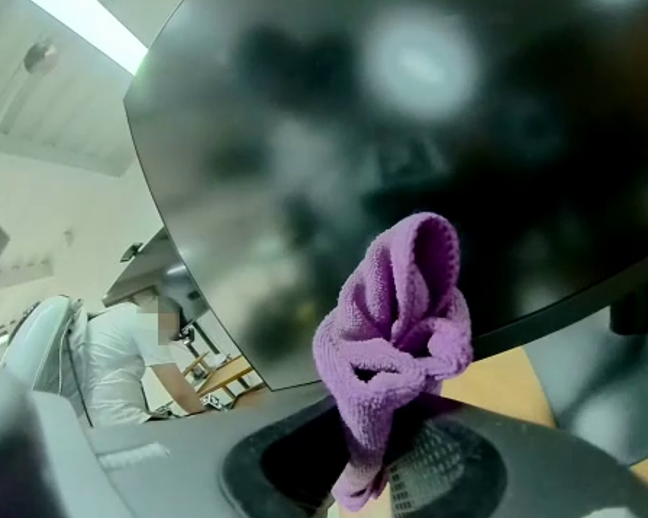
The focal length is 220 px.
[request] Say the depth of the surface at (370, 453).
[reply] approx. 7.4 cm
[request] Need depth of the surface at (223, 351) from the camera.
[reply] approx. 180.4 cm
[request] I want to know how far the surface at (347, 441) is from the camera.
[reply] approx. 7.9 cm
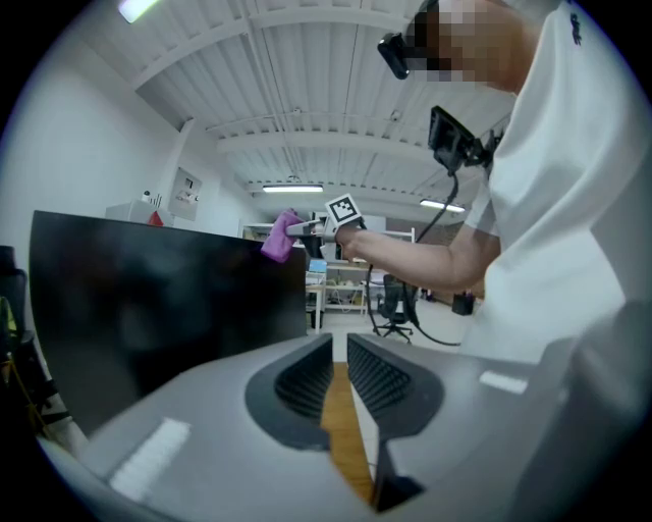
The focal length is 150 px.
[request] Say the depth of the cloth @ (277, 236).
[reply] approx. 37.6 cm
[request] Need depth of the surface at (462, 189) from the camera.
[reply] approx. 247.7 cm
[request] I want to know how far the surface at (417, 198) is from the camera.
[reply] approx. 318.2 cm
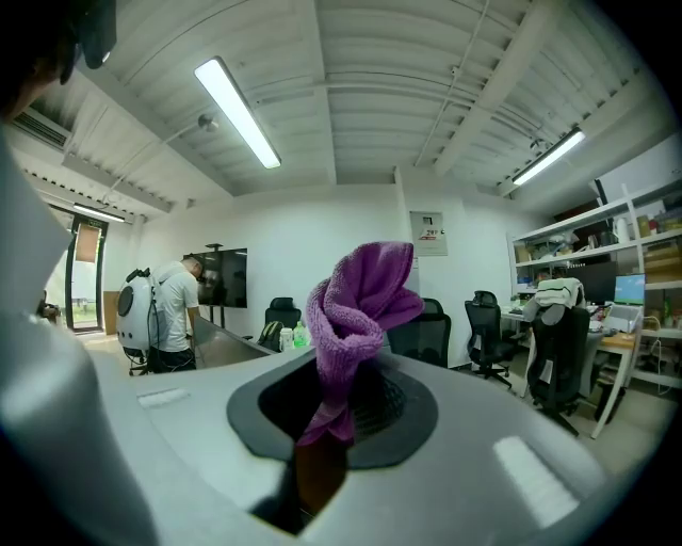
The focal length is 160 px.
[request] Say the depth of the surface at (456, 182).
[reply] approx. 177.5 cm
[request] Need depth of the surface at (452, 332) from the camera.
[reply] approx. 164.7 cm
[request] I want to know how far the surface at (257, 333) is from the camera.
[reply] approx. 188.4 cm
